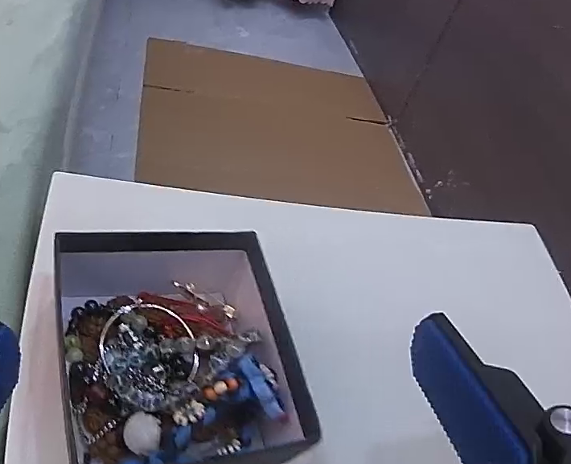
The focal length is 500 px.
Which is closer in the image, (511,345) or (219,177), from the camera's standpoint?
(511,345)

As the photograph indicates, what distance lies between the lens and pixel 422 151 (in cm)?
121.7

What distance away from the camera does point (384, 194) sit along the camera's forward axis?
1156mm

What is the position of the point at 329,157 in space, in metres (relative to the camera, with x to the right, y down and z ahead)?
(0.107, -0.177, 1.177)

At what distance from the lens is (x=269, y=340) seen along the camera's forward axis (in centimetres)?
23.1

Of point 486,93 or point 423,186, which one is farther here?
point 423,186

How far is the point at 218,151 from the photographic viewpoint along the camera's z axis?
1066 mm

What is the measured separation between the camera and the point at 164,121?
107.6 cm

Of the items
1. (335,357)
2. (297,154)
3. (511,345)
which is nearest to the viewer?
(335,357)

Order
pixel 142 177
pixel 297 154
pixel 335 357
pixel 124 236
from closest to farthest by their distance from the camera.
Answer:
pixel 124 236 < pixel 335 357 < pixel 142 177 < pixel 297 154

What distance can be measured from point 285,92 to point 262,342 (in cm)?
115.6

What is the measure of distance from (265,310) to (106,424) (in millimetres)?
94

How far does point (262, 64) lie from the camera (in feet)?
4.470

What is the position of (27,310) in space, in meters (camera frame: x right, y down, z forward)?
(-0.140, 0.047, 0.243)

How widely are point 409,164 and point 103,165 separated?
0.767 meters

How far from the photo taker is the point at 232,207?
13.81 inches

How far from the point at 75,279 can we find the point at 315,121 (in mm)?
1088

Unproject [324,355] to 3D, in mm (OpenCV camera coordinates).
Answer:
(25, 76, 298)

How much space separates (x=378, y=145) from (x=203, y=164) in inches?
19.62

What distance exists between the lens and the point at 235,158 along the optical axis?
1072 mm

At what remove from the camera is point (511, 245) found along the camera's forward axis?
43.2 cm

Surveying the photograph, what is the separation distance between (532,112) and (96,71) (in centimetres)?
100.5

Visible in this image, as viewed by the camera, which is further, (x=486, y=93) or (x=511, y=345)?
(x=486, y=93)
